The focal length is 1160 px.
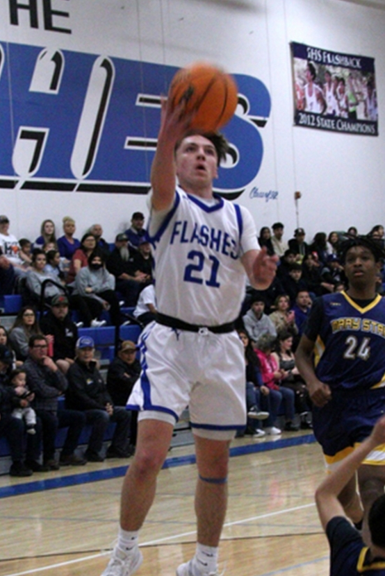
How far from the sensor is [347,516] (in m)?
5.74

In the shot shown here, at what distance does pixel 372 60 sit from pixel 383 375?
19631 millimetres

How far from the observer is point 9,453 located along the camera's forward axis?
12.5 meters

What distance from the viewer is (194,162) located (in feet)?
15.8

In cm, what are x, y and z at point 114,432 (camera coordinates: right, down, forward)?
(-94, 173, 1387)

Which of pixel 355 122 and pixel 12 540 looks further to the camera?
pixel 355 122

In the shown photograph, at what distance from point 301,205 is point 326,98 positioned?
2.44 m

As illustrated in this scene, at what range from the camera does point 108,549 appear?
25.2 ft

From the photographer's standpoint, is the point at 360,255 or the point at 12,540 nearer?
the point at 360,255

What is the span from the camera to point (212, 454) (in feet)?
15.7

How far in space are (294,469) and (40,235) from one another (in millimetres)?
7040

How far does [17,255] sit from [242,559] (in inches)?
387

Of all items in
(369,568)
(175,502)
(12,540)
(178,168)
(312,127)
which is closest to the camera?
(369,568)

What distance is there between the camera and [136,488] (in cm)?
463

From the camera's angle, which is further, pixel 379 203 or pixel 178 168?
pixel 379 203

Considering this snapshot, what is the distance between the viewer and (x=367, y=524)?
4.24 m

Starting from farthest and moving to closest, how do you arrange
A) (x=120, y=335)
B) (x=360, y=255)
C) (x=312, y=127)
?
(x=312, y=127)
(x=120, y=335)
(x=360, y=255)

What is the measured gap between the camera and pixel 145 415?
15.2 ft

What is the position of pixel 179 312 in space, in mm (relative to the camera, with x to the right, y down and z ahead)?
(-53, 101, 4730)

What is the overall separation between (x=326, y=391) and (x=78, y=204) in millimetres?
13011

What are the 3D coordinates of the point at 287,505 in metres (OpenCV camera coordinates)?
(0.77, 1.76, 9.35)

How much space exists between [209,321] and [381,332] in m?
1.45

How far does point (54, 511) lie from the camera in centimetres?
974
